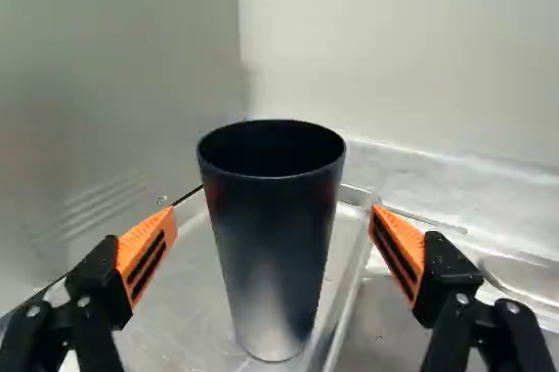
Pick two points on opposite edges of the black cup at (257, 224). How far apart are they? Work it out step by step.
True span ≈ 17.6 cm
Edges: (238, 340), (276, 120)
Span in pixels = √((276 − 238)² + (340 − 120)²) = 223 px
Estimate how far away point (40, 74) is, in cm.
17.5
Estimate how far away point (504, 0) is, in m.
0.259
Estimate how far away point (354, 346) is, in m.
0.213
